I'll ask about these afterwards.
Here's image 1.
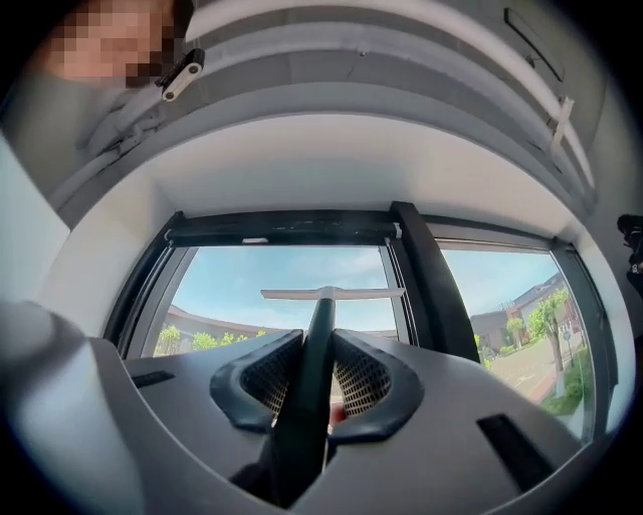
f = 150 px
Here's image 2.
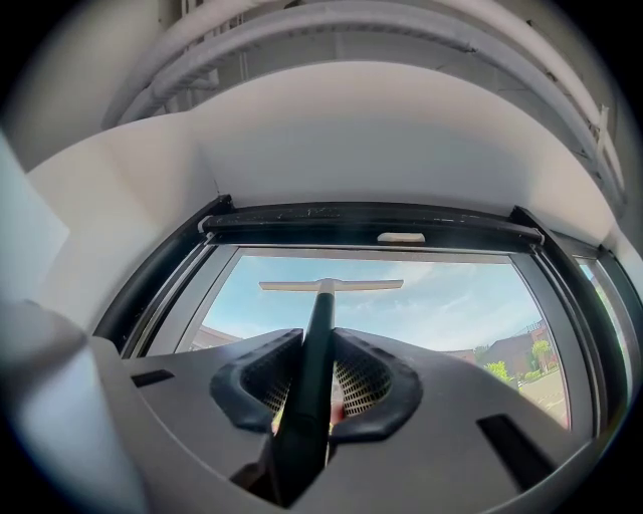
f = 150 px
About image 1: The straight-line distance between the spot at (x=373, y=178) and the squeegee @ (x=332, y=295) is 413 mm.
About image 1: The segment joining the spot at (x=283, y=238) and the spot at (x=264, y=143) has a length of 272 mm.
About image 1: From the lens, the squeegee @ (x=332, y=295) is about 153 mm away.
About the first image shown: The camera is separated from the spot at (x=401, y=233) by 408 mm.
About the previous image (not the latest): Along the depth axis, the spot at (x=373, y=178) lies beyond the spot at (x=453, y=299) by 165 mm.
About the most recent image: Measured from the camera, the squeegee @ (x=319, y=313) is 122 mm away.
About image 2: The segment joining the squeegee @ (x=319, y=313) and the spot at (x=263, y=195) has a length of 365 mm.
